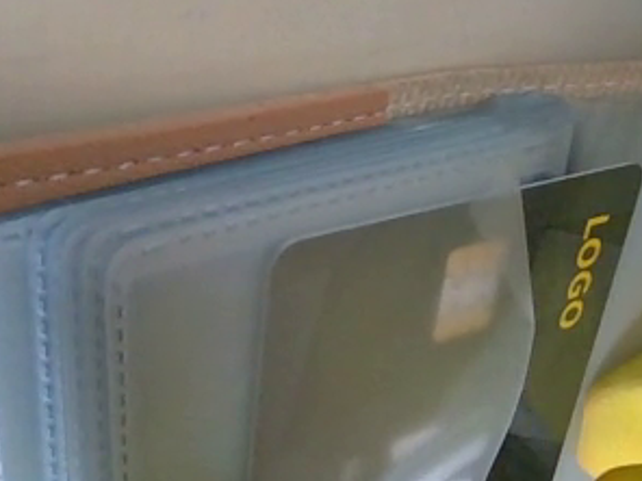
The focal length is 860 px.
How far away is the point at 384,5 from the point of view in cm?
8.7

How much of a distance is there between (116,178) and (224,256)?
0.011 m

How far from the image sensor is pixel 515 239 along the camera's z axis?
0.097 m

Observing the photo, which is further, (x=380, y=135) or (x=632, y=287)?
(x=632, y=287)

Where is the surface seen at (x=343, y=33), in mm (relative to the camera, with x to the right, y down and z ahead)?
(2, -20, 85)

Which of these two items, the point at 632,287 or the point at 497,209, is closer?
the point at 497,209

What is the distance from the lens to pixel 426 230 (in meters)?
0.087

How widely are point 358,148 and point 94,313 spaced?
32mm

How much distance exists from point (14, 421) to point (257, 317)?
0.023 metres

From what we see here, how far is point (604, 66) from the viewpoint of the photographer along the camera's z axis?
107mm

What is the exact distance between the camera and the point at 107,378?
6.9cm

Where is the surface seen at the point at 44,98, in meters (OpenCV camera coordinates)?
(-0.022, -0.011, 0.068)

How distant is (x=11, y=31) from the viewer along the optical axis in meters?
0.064

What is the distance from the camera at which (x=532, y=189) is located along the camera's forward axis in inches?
3.81

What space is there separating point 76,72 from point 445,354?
0.051 meters

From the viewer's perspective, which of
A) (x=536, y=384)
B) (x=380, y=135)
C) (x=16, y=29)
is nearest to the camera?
(x=16, y=29)

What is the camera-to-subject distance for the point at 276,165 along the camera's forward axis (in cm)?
7.7

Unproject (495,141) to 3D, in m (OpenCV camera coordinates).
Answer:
(0.018, -0.010, 0.092)

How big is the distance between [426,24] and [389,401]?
0.132 ft

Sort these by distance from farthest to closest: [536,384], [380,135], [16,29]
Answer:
[536,384] > [380,135] > [16,29]

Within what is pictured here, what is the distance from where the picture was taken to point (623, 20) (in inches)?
4.46

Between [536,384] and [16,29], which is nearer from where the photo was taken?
[16,29]
